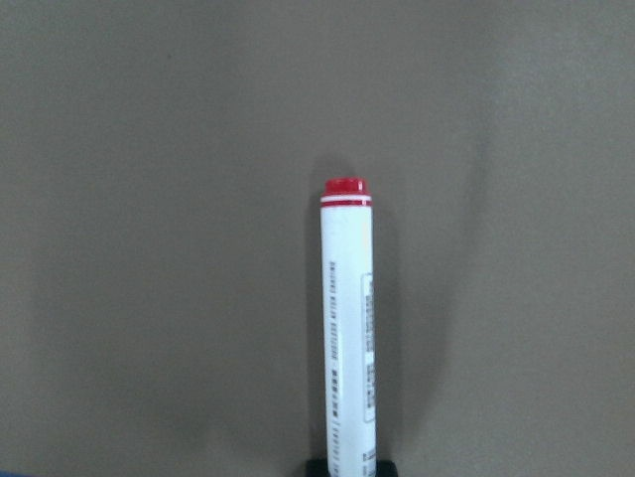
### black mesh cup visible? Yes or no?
no

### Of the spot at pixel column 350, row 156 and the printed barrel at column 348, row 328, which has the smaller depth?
the printed barrel at column 348, row 328

